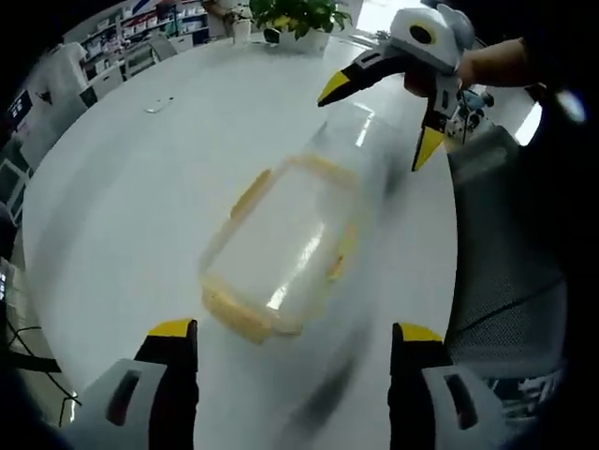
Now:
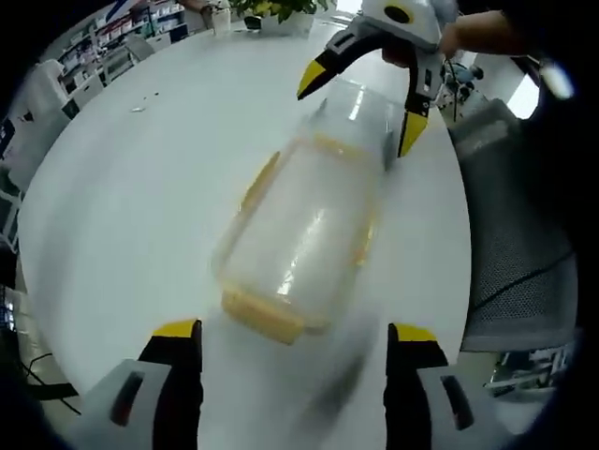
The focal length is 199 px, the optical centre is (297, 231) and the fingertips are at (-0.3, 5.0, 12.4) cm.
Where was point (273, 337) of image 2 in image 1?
[247, 337]
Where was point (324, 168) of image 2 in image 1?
[313, 188]
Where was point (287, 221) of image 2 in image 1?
[272, 233]
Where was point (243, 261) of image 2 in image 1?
[226, 265]
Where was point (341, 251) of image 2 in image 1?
[318, 264]
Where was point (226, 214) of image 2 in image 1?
[219, 219]
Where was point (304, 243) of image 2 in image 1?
[285, 254]
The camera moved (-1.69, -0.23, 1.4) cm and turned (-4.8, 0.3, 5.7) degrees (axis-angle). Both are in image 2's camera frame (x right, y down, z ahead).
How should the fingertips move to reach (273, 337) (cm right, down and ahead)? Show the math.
Same point in image 1: (247, 337)
Lens distortion: too large to triangulate
Estimated depth ≈ 13.6 cm
Right of the camera ≈ -1.8 cm
Down from the camera ≈ 8.0 cm
Offset = (right, down, depth) - fingertips = (-1.8, 8.0, 13.6) - (-0.3, 5.0, 12.4) = (-1.5, 3.0, 1.2) cm
Would closing now pinch that exact spot? no
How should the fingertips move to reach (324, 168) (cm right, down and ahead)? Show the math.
Same point in image 1: (313, 188)
Lens distortion: small
Corrected for the turn = (313, 188) rotated by (4.8, -0.3, -5.7) degrees = (307, 169)
Parallax in x = 307 - 324 = -17 px
Pixels from centre = 307 - 297 = 10 px
Depth = (focal length · move right - pixels from centre · move ahead) / parallax = (199 · (-1.69) - 10 · 1.4) / (-17) = (-336.31 - 14) / (-17) = -350.31 / (-17) = 20.6 cm
Right of the camera ≈ 2.9 cm
Down from the camera ≈ -6.9 cm
Offset = (right, down, depth) - fingertips = (2.9, -6.9, 20.6) - (-0.3, 5.0, 12.4) = (3.2, -11.9, 8.2) cm
Would closing now pinch that exact spot? no
